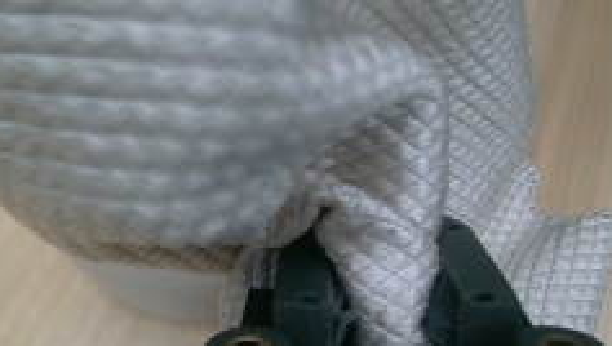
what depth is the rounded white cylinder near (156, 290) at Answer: about 4.7 in
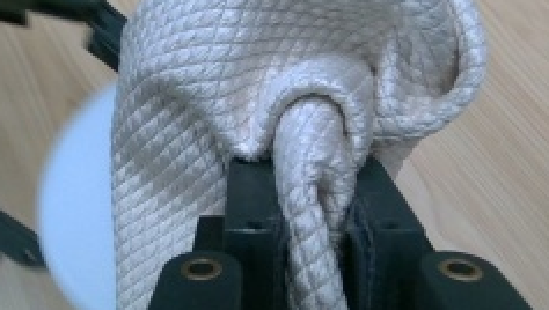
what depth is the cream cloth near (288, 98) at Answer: about 3.6 in
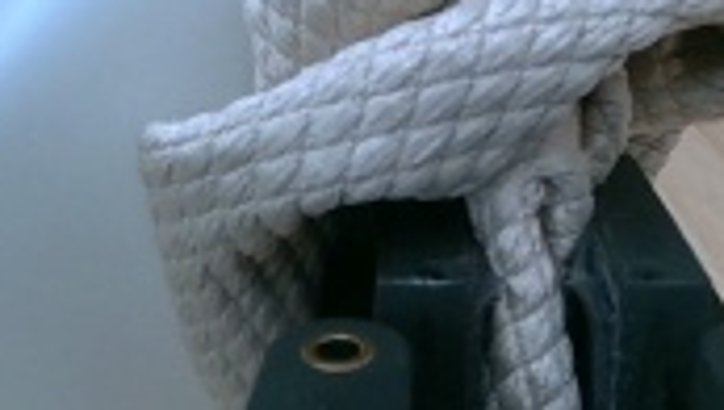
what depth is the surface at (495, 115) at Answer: about 3.1 in
